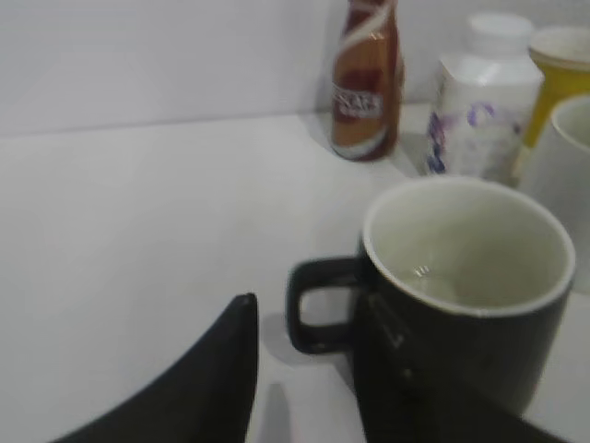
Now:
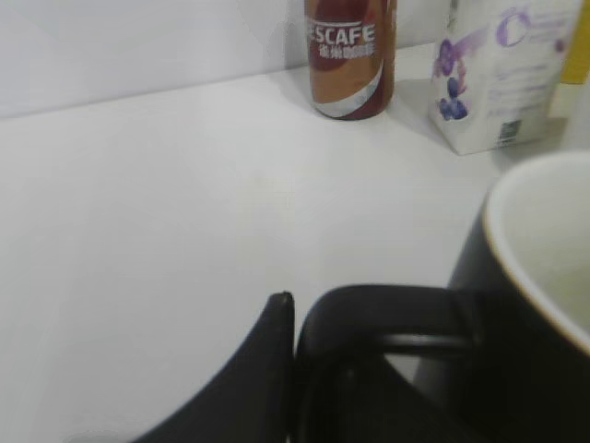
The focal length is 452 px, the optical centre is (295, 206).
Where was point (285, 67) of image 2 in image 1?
[314, 110]
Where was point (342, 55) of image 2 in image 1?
[356, 115]
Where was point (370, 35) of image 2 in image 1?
[378, 104]
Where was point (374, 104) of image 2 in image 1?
[378, 152]
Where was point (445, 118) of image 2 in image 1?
[430, 169]
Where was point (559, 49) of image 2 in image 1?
[516, 131]
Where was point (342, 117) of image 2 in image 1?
[352, 158]
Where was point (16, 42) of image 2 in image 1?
[107, 74]
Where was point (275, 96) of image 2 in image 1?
[303, 134]
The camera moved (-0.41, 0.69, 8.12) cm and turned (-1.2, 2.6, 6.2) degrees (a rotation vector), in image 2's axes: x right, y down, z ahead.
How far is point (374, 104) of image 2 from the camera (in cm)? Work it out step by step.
In image 1: (378, 152)
Lens distortion: small
Corrected for the turn = (378, 152) rotated by (1.2, -2.6, -6.2) degrees = (350, 135)
Disparity in y = 135 - 104 = 31 px
Pixels from centre = 135 - 206 = -71 px
Depth = (focal length · move down - pixels from centre · move ahead) / disparity = (452 · 0.69 - (-71) · 8.12) / 31 = (311.88 - (-576.52)) / 31 = 888.4 / 31 = 28.7 cm
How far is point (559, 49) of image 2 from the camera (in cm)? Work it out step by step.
In image 1: (516, 131)
Lens distortion: small
Corrected for the turn = (516, 131) rotated by (1.2, -2.6, -6.2) degrees = (482, 101)
Disparity in x = 482 - 559 = -77 px
Pixels from centre = 482 - 295 = 187 px
Depth = (focal length · move right - pixels from centre · move ahead) / disparity = (452 · (-0.41) - 187 · 8.12) / (-77) = (-185.32 - 1518.44) / (-77) = -1703.76 / (-77) = 22.1 cm
